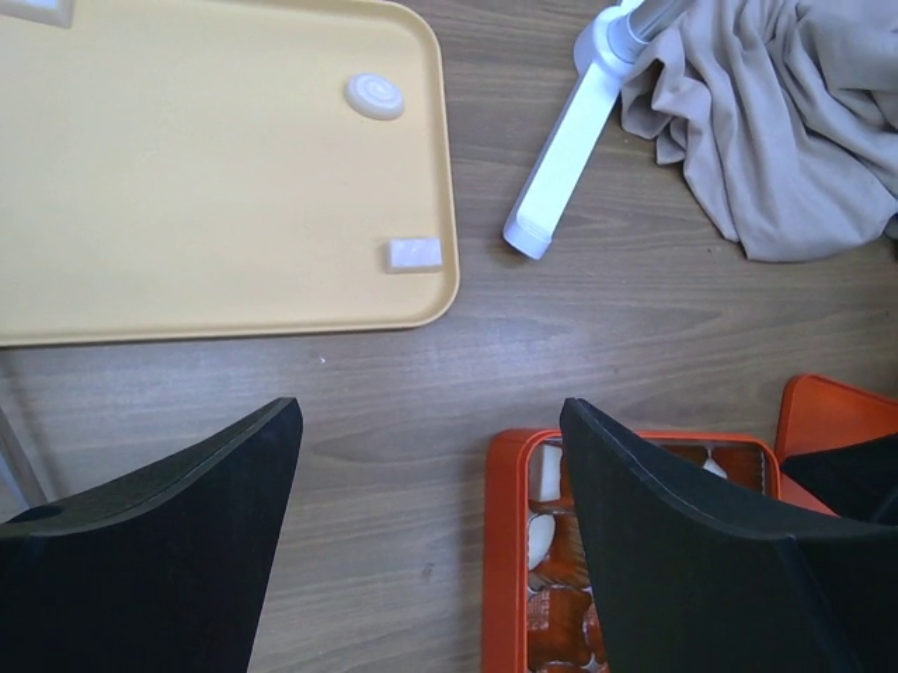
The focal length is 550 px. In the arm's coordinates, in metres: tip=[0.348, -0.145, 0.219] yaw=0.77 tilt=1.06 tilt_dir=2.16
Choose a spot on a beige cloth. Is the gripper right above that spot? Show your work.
Beige cloth: pixel (768, 94)
Spot straight below the gripper: (346, 423)
Gap right in the image ≈ 0.312 m
Gap up in the image ≈ 0.251 m
Image right, in the arm's axes = (cos(yaw), sin(yaw)) = (cos(0.77), sin(0.77)) = (0.718, 0.696)
Image up, in the arm's axes = (-sin(yaw), cos(yaw)) = (-0.696, 0.718)
Move = gap right × image right + gap up × image up = 0.312 × (0.718, 0.696) + 0.251 × (-0.696, 0.718) = (0.049, 0.397) m
Goal = tip + move = (0.348, -0.145) + (0.049, 0.397) = (0.397, 0.252) m
Distance to move = √(0.049² + 0.397²) = 0.400 m
Lined up (within 0.02 m)? 0.400 ≥ 0.02, so no
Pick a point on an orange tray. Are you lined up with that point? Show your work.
Orange tray: pixel (550, 624)
Spot straight below the gripper: (346, 423)
Gap right in the image ≈ 0.129 m
Gap up in the image ≈ -0.127 m
Image right, in the arm's axes = (cos(yaw), sin(yaw)) = (cos(0.77), sin(0.77)) = (0.718, 0.696)
Image up, in the arm's axes = (-sin(yaw), cos(yaw)) = (-0.696, 0.718)
Move = gap right × image right + gap up × image up = 0.129 × (0.718, 0.696) + (-0.127) × (-0.696, 0.718) = (0.181, -0.001) m
Goal = tip + move = (0.348, -0.145) + (0.181, -0.001) = (0.529, -0.146) m
Distance to move = √(0.181² + (-0.001)²) = 0.181 m
Lined up (within 0.02 m)? 0.181 ≥ 0.02, so no
